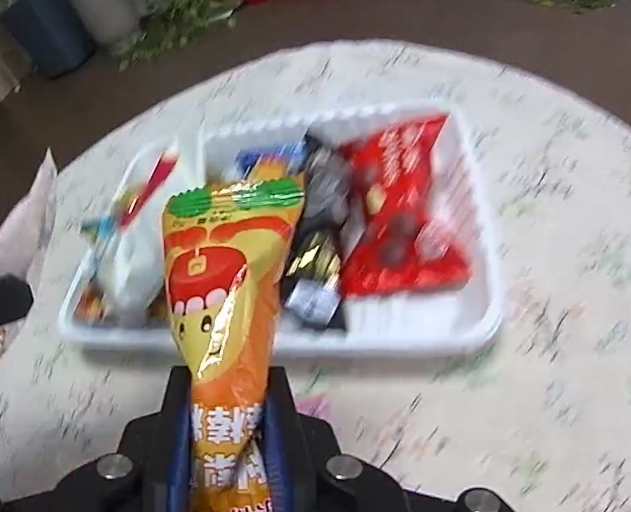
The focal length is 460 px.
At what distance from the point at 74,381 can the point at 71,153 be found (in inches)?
60.12

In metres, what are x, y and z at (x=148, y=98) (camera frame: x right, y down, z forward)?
(-0.615, -0.611, 1.586)

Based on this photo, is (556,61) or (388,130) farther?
(556,61)

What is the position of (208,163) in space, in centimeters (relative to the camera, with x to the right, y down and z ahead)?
(-8.7, -7.7, 36.7)

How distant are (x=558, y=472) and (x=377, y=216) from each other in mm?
164

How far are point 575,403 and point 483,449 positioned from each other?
5.4 cm

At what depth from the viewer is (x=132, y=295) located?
24.1 centimetres

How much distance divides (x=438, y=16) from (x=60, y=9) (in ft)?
6.084

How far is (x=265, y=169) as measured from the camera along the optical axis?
290 millimetres

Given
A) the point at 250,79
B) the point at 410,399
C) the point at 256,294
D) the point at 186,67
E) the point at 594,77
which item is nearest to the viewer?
the point at 256,294

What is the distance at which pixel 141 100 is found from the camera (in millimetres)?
1586

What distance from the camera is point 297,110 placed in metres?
0.399

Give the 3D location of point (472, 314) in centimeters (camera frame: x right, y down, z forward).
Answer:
(8.3, 2.9, 22.8)

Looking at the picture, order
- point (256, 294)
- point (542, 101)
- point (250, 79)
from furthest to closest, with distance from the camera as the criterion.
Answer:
1. point (250, 79)
2. point (542, 101)
3. point (256, 294)

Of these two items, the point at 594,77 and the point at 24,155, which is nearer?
the point at 594,77

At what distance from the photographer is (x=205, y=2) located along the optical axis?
1.752m

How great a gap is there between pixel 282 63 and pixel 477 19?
1.262 m

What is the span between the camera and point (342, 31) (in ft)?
4.924

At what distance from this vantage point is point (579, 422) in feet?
0.620

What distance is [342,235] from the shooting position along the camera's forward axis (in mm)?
262

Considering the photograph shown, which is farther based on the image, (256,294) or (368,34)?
(368,34)

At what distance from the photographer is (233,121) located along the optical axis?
416mm

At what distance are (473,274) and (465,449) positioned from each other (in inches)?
3.54
